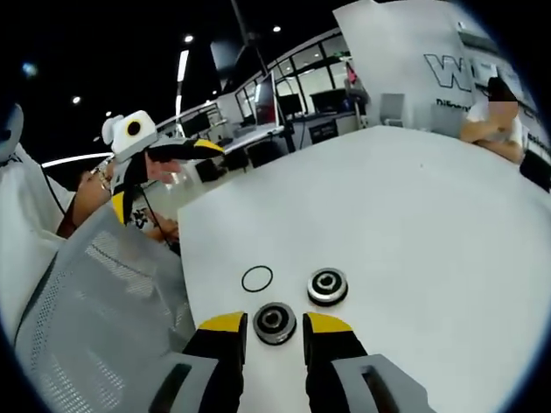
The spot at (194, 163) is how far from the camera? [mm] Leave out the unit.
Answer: 3685
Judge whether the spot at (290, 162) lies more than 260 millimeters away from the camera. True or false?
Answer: True
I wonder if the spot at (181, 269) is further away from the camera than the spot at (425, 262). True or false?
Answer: True
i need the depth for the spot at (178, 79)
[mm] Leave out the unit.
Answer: 2652
